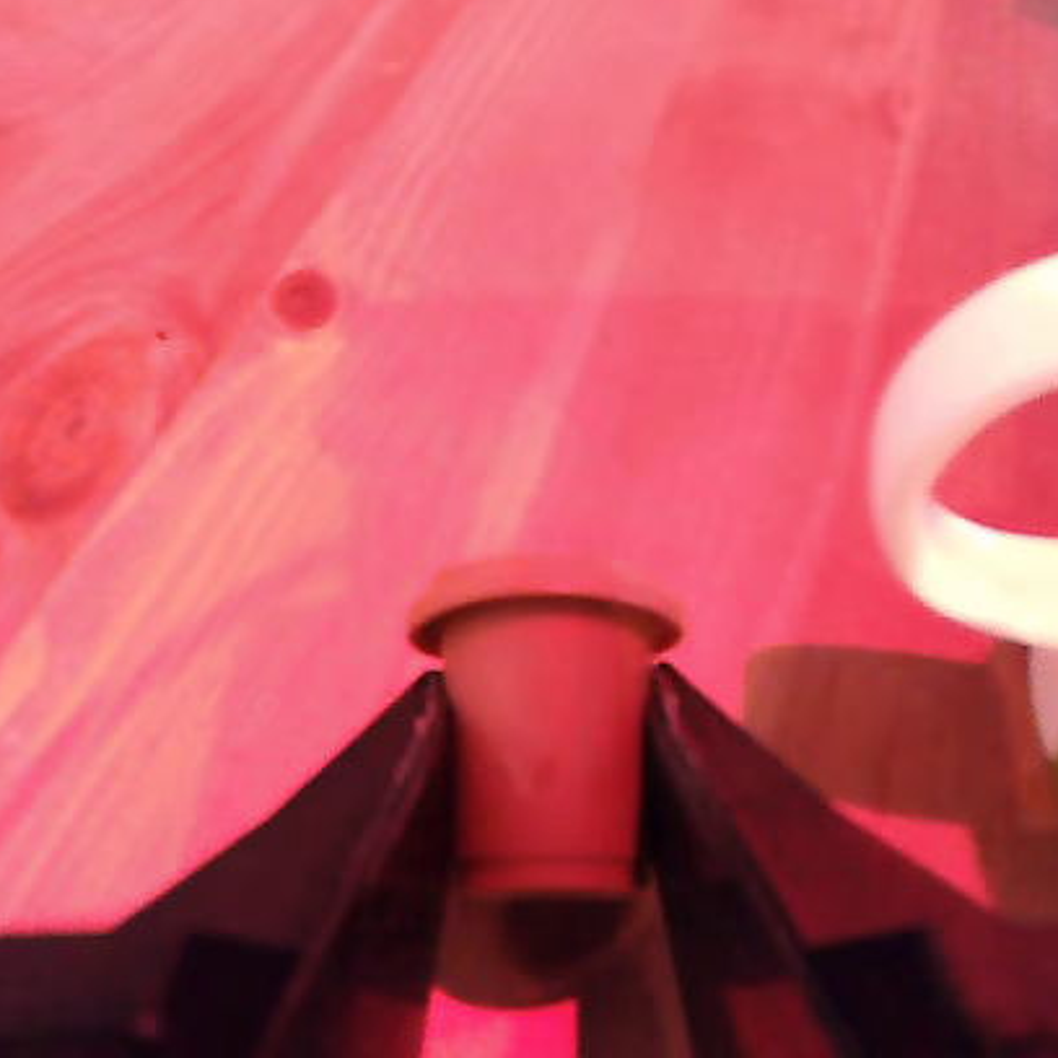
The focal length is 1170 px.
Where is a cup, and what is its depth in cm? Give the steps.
Position in the image: (548, 641)
Edge pixels: (545, 558), (545, 895)
Size in the image = 895 - 558 = 337 px
Real size: about 3.0 cm
Distance from the camera = focal length * real size / size in the image = 1170 * 3.0 / 337 = 10.4 cm
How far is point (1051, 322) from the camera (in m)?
0.105
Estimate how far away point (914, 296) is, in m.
0.202
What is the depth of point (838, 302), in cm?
20.0
